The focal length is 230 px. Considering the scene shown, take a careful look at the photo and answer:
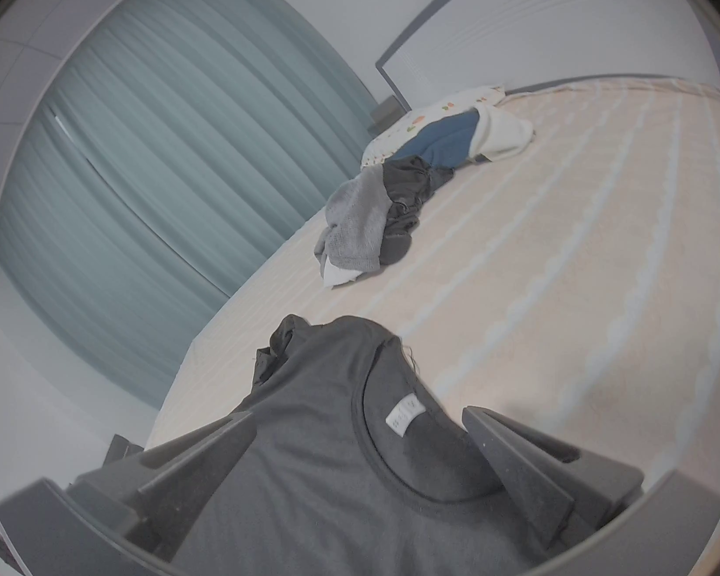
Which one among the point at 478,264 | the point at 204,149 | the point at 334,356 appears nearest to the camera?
the point at 478,264

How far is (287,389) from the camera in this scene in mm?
282

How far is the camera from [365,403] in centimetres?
20.0

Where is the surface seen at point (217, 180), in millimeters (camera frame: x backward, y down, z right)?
(-1248, -706, -916)

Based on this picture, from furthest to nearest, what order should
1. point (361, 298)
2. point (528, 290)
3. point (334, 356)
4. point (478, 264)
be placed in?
point (361, 298) → point (334, 356) → point (478, 264) → point (528, 290)

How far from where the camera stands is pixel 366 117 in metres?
1.393

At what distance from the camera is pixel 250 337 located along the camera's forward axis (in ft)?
1.764

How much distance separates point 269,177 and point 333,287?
129.3 centimetres

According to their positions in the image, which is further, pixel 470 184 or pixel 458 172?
pixel 458 172

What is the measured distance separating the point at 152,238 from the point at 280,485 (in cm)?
180.7

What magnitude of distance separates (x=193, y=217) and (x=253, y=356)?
1.368 meters

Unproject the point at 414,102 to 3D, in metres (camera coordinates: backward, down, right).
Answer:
(-0.982, -0.968, 0.289)

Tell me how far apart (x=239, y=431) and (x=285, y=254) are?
0.976 metres

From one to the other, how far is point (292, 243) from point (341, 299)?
77.0 centimetres

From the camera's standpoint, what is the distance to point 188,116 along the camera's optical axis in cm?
100.7

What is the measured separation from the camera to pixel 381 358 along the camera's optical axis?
0.228m

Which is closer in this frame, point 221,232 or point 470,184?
point 470,184

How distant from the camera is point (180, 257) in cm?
133.8

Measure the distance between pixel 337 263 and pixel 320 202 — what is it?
1.286m

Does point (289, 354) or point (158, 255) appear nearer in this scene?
point (289, 354)

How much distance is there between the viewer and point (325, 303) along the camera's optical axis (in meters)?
0.398

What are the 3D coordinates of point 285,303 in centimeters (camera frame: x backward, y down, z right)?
(-53.6, 3.6, -18.2)

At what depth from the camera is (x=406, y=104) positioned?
3.476 feet
